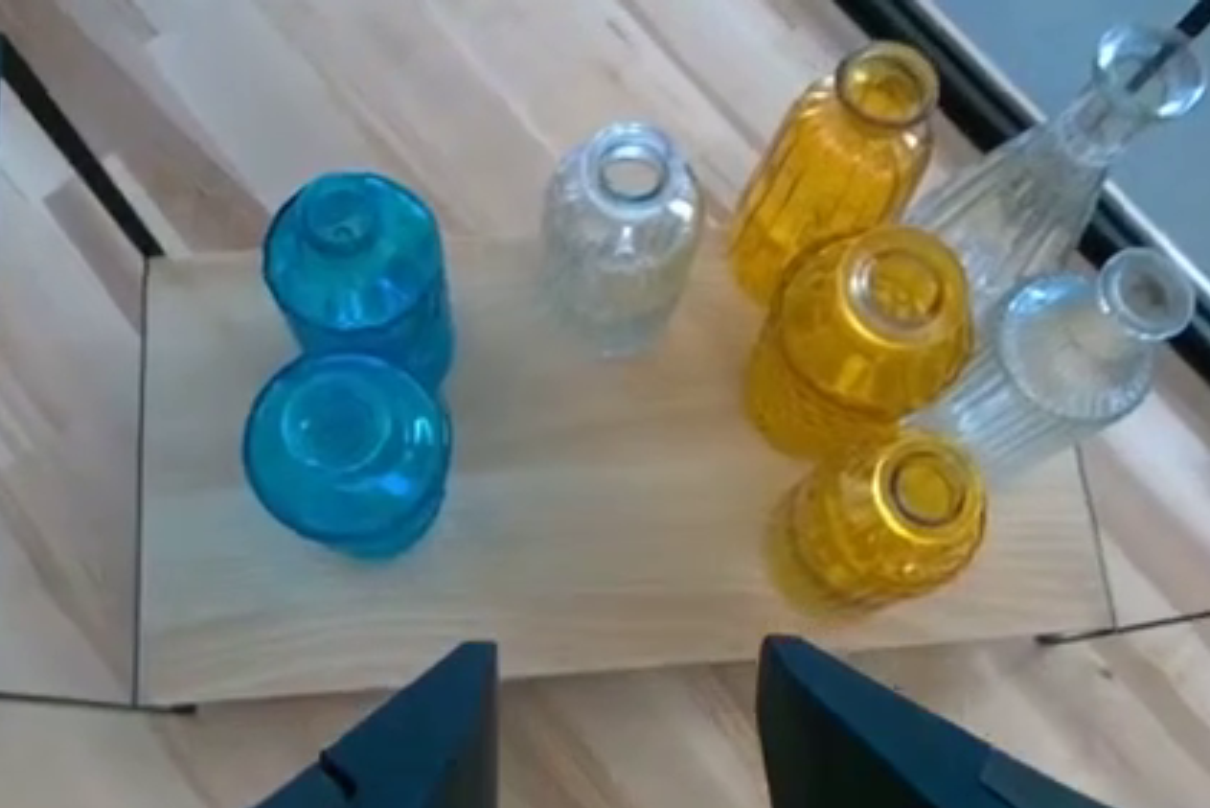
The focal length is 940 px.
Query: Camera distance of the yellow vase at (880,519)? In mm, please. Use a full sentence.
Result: The distance between the lens and the yellow vase at (880,519) is 302 millimetres.
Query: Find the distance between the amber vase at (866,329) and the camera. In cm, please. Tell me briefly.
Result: The amber vase at (866,329) sits 31.1 centimetres from the camera.
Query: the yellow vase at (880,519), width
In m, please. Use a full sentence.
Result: A gripper closing on the yellow vase at (880,519) needs an opening of about 0.053 metres.
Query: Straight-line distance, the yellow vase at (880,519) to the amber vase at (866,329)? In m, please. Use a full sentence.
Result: The distance of the yellow vase at (880,519) from the amber vase at (866,329) is about 0.064 metres.
